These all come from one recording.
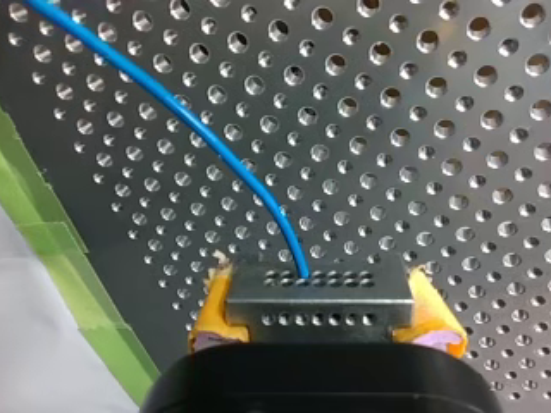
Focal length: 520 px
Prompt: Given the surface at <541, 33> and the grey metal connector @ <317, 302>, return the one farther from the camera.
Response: the surface at <541, 33>

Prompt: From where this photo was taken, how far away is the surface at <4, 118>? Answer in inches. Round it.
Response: approximately 12 inches

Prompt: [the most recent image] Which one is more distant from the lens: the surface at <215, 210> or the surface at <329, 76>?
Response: the surface at <215, 210>

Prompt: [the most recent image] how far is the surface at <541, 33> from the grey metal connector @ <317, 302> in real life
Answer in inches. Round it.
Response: approximately 6 inches

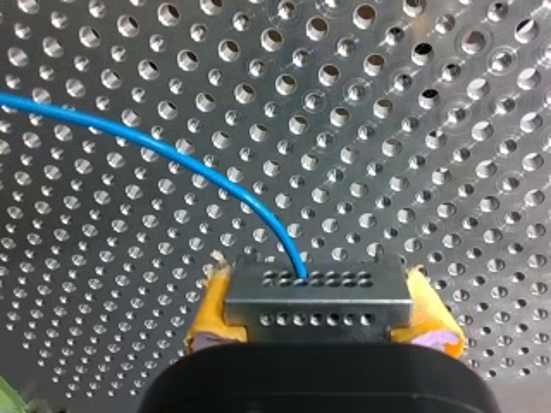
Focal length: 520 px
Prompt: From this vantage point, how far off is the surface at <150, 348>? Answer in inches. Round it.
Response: approximately 14 inches

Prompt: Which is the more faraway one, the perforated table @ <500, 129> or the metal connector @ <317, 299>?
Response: the perforated table

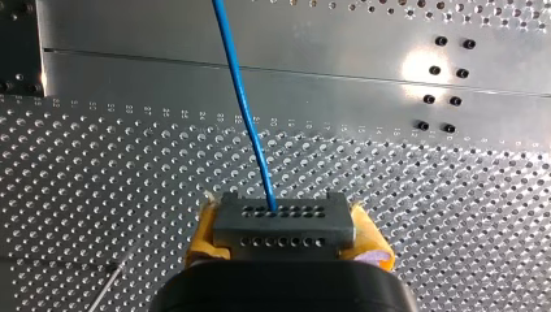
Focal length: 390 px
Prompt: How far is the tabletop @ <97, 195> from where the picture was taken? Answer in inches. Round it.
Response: approximately 18 inches

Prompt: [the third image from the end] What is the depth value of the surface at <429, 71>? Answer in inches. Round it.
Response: approximately 9 inches

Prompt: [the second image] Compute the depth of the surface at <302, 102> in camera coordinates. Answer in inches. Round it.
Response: approximately 9 inches

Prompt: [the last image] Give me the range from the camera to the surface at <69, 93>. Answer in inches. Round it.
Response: approximately 17 inches

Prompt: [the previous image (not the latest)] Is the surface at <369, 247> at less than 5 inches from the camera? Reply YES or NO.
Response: NO

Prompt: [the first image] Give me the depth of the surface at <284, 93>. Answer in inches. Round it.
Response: approximately 10 inches

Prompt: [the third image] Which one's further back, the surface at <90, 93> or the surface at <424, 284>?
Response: the surface at <424, 284>

